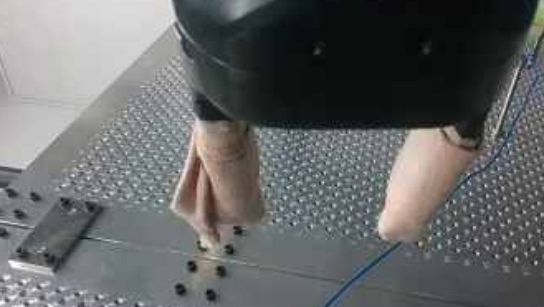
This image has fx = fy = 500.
From the viewpoint of this photo, the point at (x=238, y=288) is 19.6 inches away.
The point at (x=52, y=284) lies at roughly 19.8 inches from the camera.
The distance from the camera to the point at (x=119, y=4) exceeds that to the point at (x=485, y=182) by 41.9 inches.
The distance from the camera to the point at (x=109, y=38) minus the distance to the point at (x=467, y=202) comes out to 46.8 inches.
The Euclidean distance from the point at (x=485, y=182) to the point at (x=52, y=284) measures 20.1 inches.
Measured from the camera, the point at (x=128, y=302) is 19.0 inches away.
